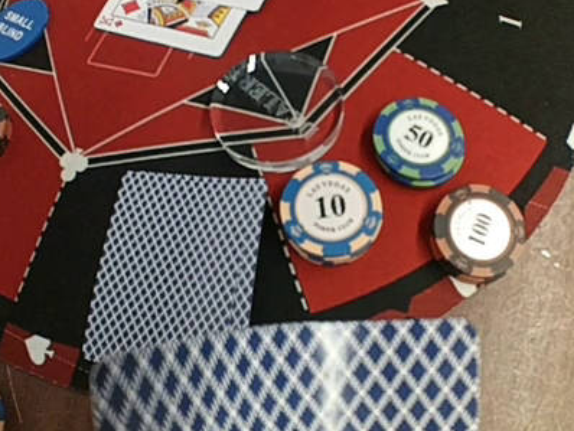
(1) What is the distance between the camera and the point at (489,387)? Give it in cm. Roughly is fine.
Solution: approx. 17 cm
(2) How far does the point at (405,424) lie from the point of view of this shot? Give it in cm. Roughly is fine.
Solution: approx. 6 cm
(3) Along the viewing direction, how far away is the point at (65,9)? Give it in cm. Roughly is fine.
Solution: approx. 26 cm
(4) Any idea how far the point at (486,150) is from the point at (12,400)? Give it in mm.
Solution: approx. 246 mm
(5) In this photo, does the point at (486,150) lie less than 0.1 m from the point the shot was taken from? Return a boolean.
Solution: false
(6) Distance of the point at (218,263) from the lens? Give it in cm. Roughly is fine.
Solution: approx. 20 cm
